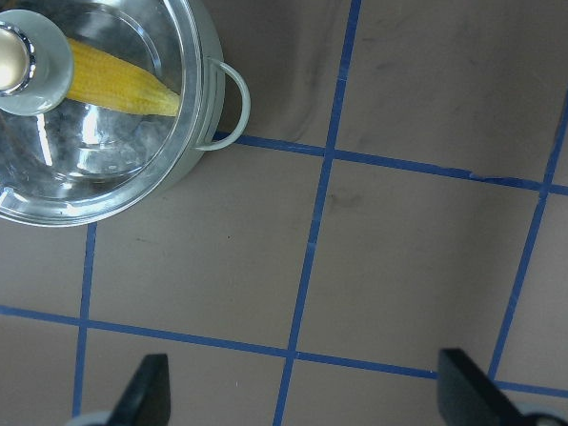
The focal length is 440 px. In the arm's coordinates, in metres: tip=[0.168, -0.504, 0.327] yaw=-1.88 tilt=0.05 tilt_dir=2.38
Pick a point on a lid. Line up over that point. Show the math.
Lid: pixel (27, 175)
Spot straight below the gripper: (285, 209)
Offset right in the picture ≈ -0.224 m
Offset up in the picture ≈ 0.051 m
Picture right, in the arm's axes = (cos(yaw), sin(yaw)) = (cos(-1.88), sin(-1.88)) = (-0.304, -0.953)
Picture up, in the arm's axes = (-sin(yaw), cos(yaw)) = (0.953, -0.304)
Move = offset right × picture right + offset up × picture up = -0.224 × (-0.304, -0.953) + 0.051 × (0.953, -0.304) = (0.117, 0.198) m
Goal = tip + move = (0.168, -0.504) + (0.117, 0.198) = (0.285, -0.306) m
Distance to move = √(0.117² + 0.198²) = 0.230 m
Lined up to begin with (within 0.02 m)? 0.230 ≥ 0.02, so no
